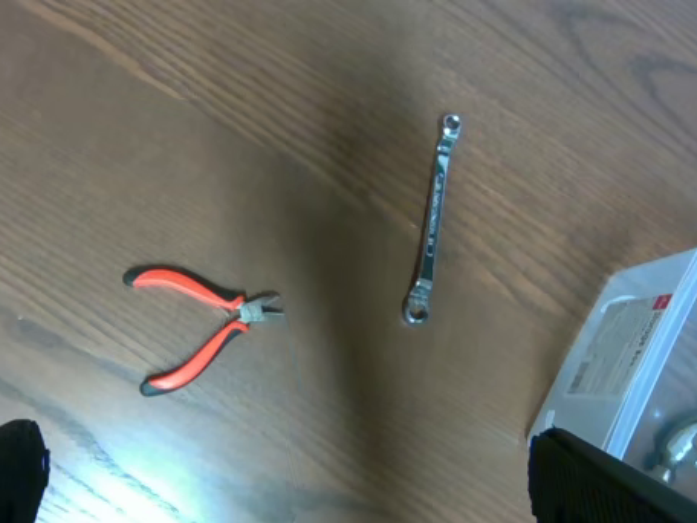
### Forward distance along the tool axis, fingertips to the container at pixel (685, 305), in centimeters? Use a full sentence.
Measured along the approach axis, the fingertips are short of the container at pixel (685, 305) by 18.1 cm.

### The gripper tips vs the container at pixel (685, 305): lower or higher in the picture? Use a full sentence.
In the picture, the gripper tips appear lower than the container at pixel (685, 305).

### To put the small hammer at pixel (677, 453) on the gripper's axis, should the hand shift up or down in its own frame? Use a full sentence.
To aim directly at the small hammer at pixel (677, 453), the end effector must shift, in its own frame, down.

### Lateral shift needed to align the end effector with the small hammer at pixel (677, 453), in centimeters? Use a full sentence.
The side-to-side move that centers the gripper on the small hammer at pixel (677, 453) is 29.1 cm right.

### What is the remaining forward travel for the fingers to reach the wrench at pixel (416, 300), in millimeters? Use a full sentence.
To be level with the wrench at pixel (416, 300), the gripper must still advance 251 mm.

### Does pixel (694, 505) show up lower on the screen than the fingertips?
Yes.

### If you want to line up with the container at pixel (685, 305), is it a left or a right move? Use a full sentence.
The container at pixel (685, 305) is positioned to the gripper's right.

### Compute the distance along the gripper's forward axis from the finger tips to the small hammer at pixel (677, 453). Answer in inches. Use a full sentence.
Along the tool axis, the small hammer at pixel (677, 453) sits beyond the tool tip by 7.9 in.

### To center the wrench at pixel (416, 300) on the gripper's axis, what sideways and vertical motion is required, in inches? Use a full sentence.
To center the wrench at pixel (416, 300) on the tool axis, the gripper moves 3.7 in right and 4.1 in down.

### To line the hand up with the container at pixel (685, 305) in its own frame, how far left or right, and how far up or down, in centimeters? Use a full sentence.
The alignment correction needed for the container at pixel (685, 305) in the gripper frame is 23.3 cm right and 7.0 cm down.

